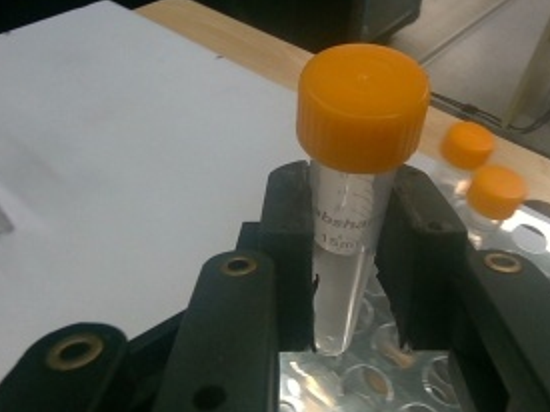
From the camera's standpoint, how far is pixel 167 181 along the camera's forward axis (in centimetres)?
34.2

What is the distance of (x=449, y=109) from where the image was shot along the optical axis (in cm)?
160.8

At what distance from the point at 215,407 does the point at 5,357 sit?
9.75 inches

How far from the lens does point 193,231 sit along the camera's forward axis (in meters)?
0.308

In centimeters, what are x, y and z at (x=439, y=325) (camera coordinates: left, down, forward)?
(-3.2, 2.3, 8.1)

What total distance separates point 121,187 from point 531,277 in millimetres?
313

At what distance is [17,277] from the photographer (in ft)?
0.931

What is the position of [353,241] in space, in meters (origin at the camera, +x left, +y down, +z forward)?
(-0.016, 0.007, 0.088)

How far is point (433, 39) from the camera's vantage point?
199.0cm

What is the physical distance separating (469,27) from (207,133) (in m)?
2.173

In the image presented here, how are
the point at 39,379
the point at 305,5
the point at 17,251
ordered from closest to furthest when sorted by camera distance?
the point at 39,379 < the point at 17,251 < the point at 305,5

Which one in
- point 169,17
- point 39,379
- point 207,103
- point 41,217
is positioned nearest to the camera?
point 39,379

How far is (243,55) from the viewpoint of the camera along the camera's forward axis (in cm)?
51.0

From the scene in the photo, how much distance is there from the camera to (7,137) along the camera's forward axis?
0.376m

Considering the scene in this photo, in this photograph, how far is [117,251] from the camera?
29.7 cm

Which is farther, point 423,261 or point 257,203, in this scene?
point 257,203

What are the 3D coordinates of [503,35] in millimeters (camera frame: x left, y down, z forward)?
(-1132, -850, 2052)

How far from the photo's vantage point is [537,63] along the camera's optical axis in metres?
1.347

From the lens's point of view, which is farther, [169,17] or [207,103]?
[169,17]

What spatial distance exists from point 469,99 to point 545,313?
5.925 ft

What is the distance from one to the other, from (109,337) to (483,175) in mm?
144

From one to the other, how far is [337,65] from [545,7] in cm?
292.9
